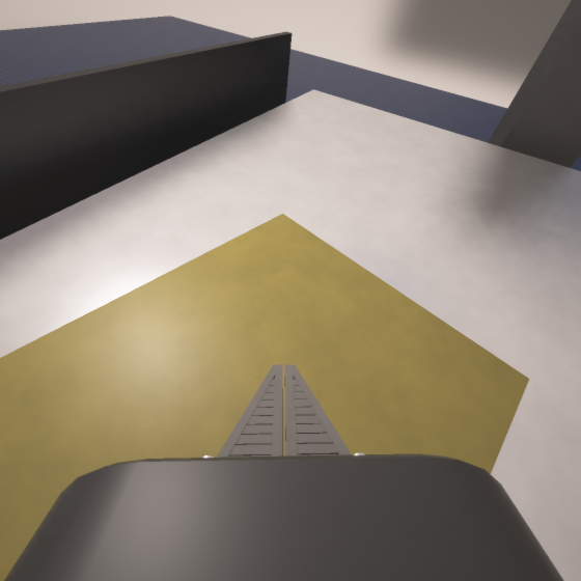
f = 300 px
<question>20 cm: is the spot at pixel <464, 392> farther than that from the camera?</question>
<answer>Yes.</answer>
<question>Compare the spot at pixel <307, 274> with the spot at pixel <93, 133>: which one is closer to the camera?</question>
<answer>The spot at pixel <307, 274>.</answer>
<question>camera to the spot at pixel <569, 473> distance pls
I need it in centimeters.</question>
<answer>28.2 cm.</answer>
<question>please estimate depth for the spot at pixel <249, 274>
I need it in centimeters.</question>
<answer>40.1 cm.</answer>
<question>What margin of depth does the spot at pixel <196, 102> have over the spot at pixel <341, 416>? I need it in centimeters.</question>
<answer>40.8 cm.</answer>
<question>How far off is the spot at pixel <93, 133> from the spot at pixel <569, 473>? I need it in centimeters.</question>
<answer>79.2 cm.</answer>
